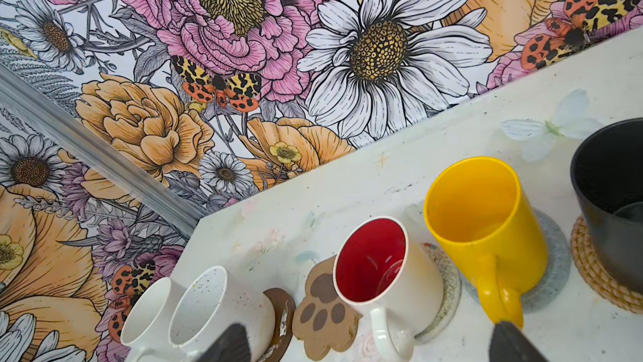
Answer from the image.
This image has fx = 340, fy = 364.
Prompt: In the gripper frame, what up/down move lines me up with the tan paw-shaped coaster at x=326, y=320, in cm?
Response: 26.4 cm down

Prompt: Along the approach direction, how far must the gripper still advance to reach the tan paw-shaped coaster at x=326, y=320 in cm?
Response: 21.2 cm

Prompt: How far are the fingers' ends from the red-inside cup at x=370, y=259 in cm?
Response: 27.1 cm

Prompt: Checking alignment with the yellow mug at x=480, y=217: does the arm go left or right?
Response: Right

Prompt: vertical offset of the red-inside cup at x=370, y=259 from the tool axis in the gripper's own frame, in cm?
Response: 17.2 cm down

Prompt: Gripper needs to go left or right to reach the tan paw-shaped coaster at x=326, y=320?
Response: Left

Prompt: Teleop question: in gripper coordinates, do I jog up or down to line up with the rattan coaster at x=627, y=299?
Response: Down

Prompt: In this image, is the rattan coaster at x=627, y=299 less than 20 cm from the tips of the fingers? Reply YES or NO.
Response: NO

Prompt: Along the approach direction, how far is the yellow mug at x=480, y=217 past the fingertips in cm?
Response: 21.3 cm

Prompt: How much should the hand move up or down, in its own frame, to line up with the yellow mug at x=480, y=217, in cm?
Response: 12.5 cm down

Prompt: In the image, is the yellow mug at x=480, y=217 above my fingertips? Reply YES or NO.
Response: YES

